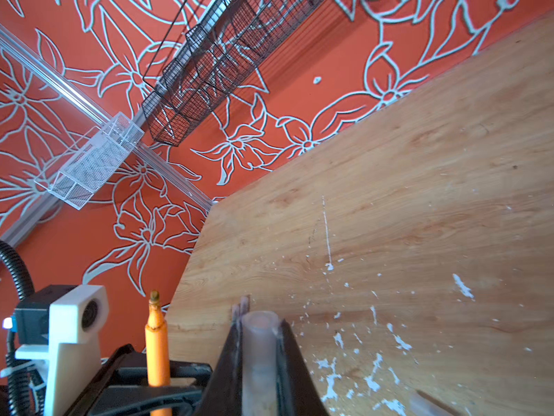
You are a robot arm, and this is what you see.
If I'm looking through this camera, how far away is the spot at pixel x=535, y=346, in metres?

0.224 metres

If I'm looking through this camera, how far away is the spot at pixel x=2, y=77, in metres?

0.577 metres

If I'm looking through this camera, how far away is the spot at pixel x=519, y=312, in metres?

0.242 metres

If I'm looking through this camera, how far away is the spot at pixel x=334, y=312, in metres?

0.357 metres

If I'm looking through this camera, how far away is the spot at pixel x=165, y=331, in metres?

0.169 metres

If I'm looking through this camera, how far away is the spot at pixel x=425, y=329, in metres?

0.279 metres

